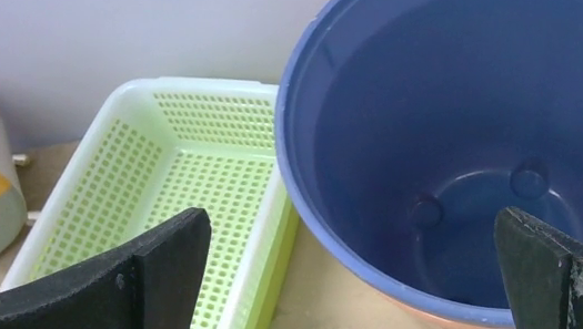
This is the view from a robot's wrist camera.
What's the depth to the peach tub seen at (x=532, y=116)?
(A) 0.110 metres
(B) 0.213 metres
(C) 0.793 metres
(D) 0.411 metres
D
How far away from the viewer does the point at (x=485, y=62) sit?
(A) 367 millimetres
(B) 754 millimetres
A
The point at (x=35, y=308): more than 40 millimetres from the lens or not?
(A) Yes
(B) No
A
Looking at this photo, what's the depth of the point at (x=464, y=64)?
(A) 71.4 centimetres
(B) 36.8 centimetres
B
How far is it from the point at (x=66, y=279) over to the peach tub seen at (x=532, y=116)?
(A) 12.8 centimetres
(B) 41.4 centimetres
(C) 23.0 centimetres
B
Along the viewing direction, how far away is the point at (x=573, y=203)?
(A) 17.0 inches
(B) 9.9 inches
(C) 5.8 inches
A
